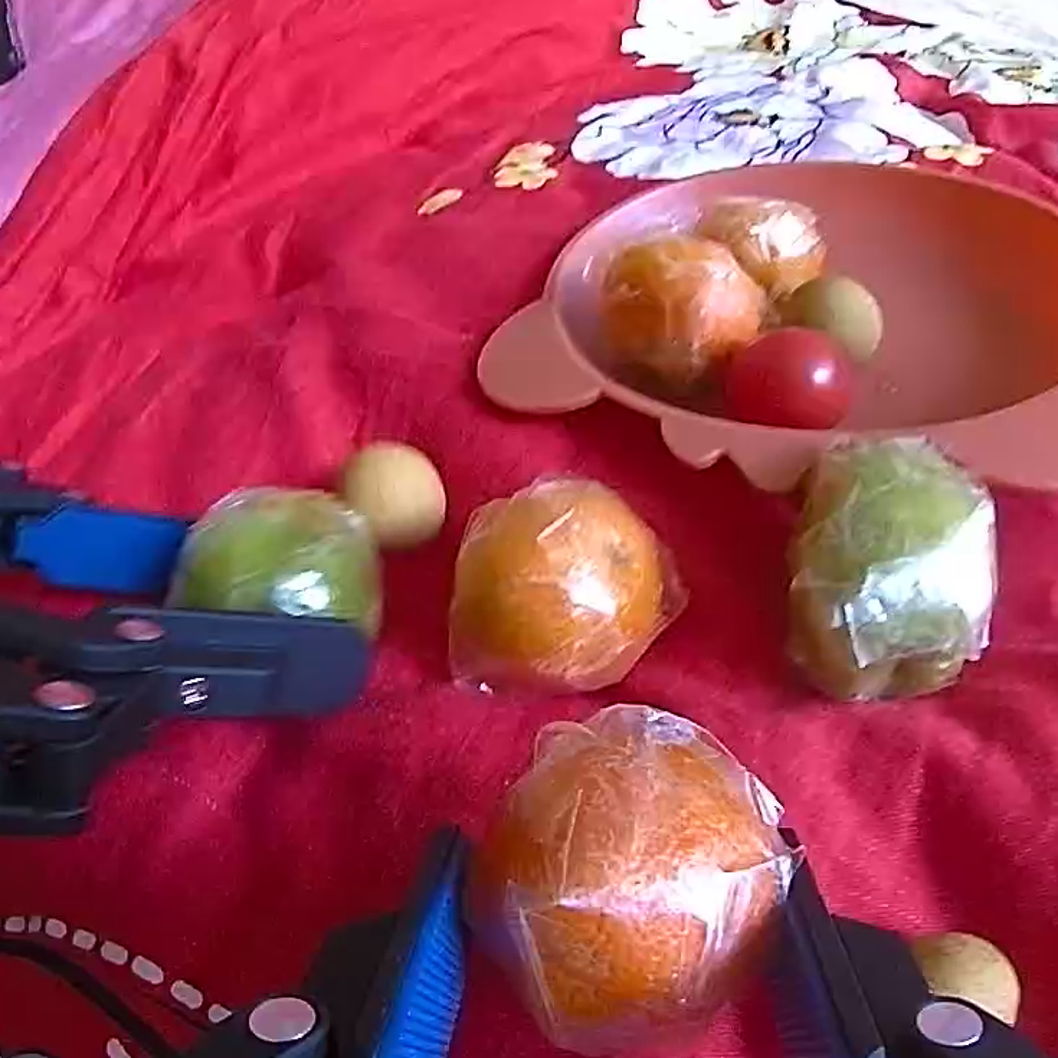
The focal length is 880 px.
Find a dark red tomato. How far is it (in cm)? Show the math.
Position in the image: (795, 377)
Opposite edges: (724, 378), (851, 378)
Span in pixels = 851 - 724 = 127 px
Real span ≈ 3.0 cm
Distance from the camera = focal length * real span / span in pixels = 880 * 3.0 / 127 = 20.8 cm
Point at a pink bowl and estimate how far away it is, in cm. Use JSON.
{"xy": [1002, 307], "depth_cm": 21.5}
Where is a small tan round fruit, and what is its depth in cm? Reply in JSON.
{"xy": [395, 488], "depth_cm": 19.6}
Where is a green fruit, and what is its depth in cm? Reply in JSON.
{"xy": [267, 553], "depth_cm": 15.7}
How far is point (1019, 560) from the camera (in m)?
0.17
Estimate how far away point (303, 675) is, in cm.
14.7
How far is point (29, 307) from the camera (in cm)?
31.8
